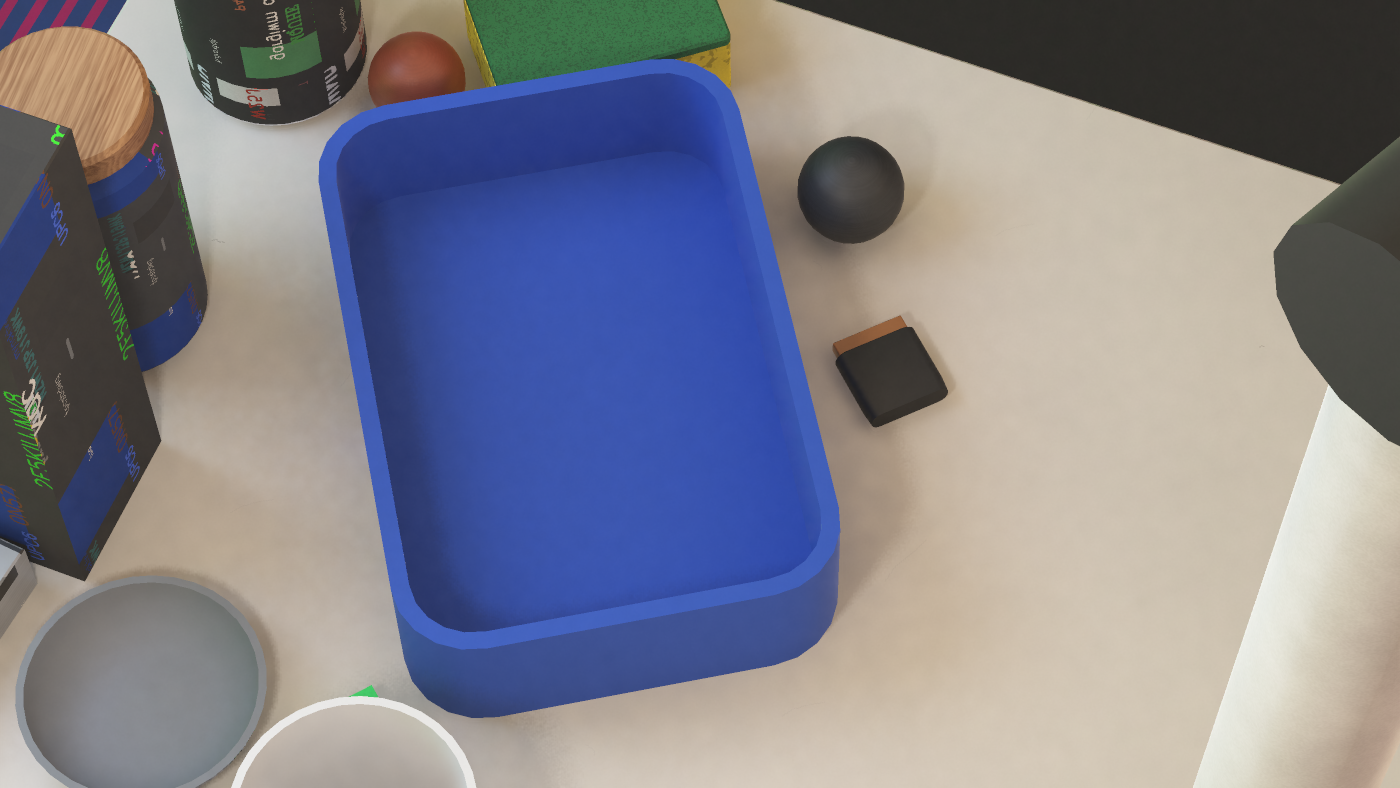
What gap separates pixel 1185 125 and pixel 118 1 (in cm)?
78.5

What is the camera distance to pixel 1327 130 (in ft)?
6.24

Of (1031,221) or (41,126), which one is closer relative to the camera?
(41,126)

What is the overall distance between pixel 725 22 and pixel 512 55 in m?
0.09

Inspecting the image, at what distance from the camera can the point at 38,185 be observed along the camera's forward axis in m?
1.24

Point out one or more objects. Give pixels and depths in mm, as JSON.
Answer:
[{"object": "ball", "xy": [850, 189], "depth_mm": 1442}, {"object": "bin", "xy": [578, 389], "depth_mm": 1440}]

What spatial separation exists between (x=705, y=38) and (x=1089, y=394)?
213mm

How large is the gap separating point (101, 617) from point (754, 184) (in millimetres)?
300

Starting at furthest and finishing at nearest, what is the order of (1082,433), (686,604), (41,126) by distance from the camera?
(1082,433) → (686,604) → (41,126)

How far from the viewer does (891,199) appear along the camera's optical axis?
1449mm

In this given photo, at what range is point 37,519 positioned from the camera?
4.493 feet

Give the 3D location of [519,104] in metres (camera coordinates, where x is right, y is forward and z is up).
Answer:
(-0.071, 1.449, 0.114)

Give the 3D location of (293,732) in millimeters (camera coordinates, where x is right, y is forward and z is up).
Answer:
(-141, 1273, -118)

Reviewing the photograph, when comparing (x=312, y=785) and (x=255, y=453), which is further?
(x=255, y=453)

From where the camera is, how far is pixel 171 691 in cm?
137.6

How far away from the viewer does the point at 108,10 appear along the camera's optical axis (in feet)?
7.84

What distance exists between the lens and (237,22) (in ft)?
4.74

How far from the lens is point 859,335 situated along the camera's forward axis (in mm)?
1445
